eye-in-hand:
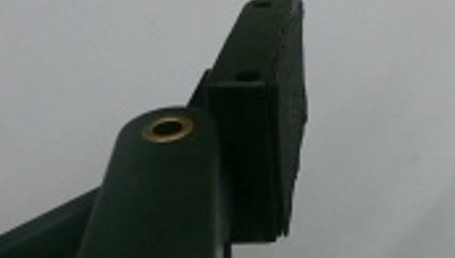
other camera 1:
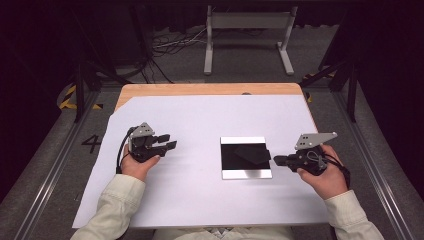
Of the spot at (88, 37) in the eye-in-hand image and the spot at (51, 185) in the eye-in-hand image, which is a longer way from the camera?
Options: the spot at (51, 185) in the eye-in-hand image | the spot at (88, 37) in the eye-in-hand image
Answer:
the spot at (88, 37) in the eye-in-hand image
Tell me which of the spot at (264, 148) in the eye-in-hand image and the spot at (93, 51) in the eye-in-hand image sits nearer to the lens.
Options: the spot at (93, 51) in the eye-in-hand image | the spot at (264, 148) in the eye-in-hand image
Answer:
the spot at (264, 148) in the eye-in-hand image
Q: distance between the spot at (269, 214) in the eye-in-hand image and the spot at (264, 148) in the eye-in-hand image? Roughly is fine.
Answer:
11 millimetres.
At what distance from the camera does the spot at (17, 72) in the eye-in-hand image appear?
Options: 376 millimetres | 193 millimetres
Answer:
193 millimetres
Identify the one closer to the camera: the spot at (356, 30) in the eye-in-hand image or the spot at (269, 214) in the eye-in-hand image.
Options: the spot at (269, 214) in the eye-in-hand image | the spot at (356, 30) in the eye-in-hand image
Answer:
the spot at (269, 214) in the eye-in-hand image
